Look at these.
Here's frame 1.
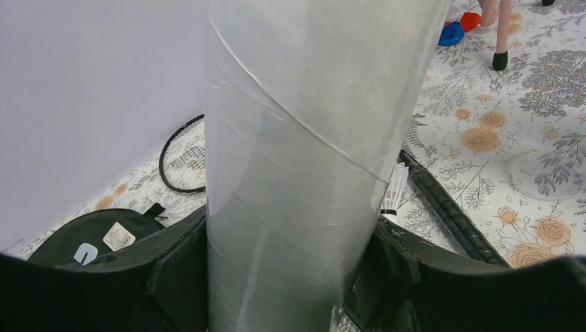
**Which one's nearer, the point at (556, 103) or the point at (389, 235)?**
The point at (389, 235).

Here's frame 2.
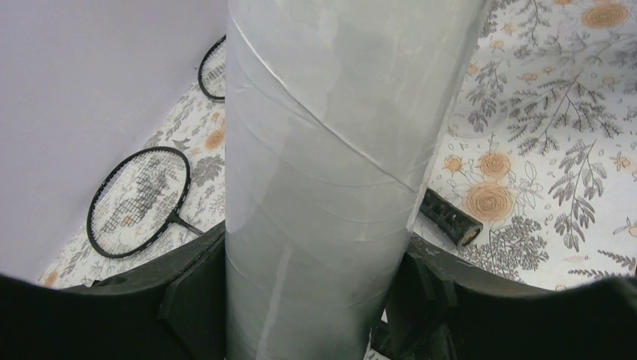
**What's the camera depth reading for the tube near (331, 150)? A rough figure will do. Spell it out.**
Seven centimetres.

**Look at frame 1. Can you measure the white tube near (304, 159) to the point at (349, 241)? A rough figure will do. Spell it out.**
Three centimetres.

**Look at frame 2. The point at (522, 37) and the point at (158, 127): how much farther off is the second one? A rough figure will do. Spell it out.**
Twenty-four centimetres.

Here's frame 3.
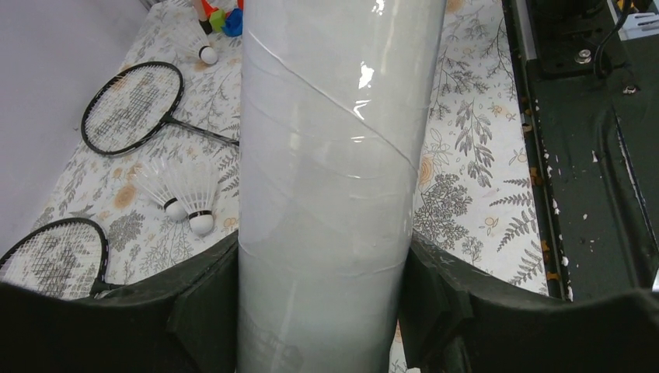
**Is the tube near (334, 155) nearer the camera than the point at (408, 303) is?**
Yes.

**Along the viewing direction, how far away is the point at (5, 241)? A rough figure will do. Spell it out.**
Fifty-one centimetres.

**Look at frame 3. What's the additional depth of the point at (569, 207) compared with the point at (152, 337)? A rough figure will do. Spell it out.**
Twenty-two centimetres.

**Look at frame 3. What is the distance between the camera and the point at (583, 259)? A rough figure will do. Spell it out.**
Twenty-six centimetres.

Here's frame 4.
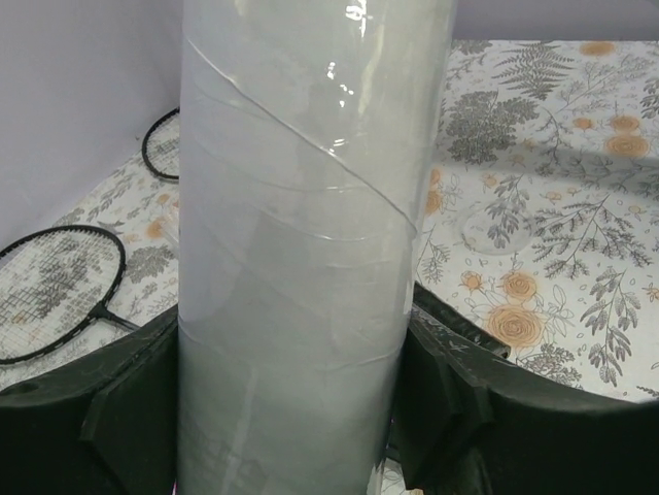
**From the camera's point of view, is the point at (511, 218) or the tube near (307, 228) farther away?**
The point at (511, 218).

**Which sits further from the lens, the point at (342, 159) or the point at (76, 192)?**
The point at (76, 192).

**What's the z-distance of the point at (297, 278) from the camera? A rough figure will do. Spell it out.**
Nine centimetres.

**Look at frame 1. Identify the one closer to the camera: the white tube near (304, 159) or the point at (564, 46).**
The white tube near (304, 159).

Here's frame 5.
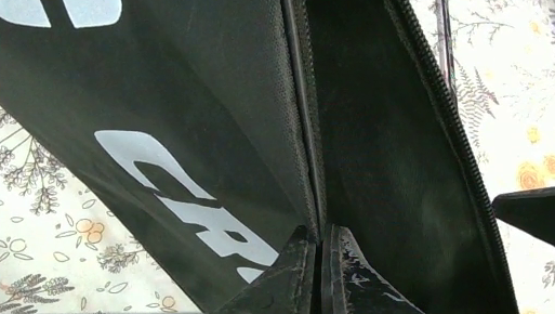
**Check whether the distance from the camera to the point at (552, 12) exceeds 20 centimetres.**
Yes.

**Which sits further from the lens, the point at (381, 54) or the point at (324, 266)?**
The point at (381, 54).

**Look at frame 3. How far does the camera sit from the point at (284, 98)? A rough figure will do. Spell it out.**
Eight centimetres.

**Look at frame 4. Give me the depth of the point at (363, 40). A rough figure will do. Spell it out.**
Eight centimetres.

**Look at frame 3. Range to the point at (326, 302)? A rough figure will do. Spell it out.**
Nine centimetres.

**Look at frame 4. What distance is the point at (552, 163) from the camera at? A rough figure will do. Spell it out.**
Forty-eight centimetres.

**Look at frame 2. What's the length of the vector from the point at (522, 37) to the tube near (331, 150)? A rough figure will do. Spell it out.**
Forty-three centimetres.

